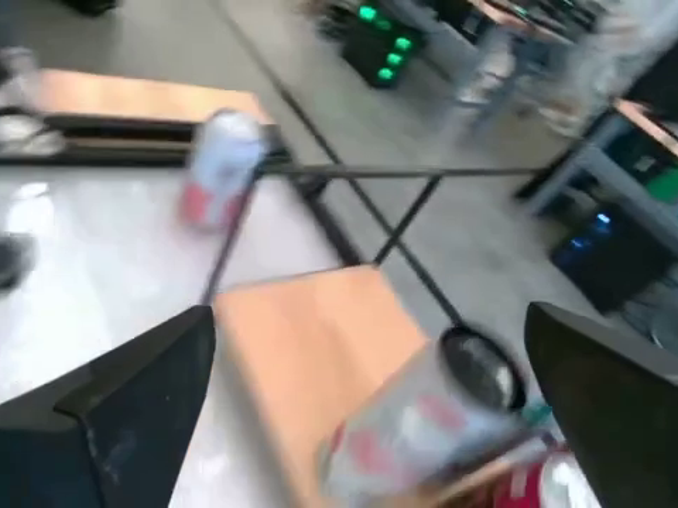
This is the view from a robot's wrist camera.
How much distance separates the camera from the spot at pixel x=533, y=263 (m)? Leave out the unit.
2.549
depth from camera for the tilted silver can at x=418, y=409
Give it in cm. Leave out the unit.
24.0
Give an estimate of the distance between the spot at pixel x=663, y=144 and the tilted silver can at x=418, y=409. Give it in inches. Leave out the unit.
104.6
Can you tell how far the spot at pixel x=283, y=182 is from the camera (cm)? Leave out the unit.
62.3
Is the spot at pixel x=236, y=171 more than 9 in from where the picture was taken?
Yep.
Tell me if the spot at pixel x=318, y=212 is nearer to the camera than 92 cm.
Yep.
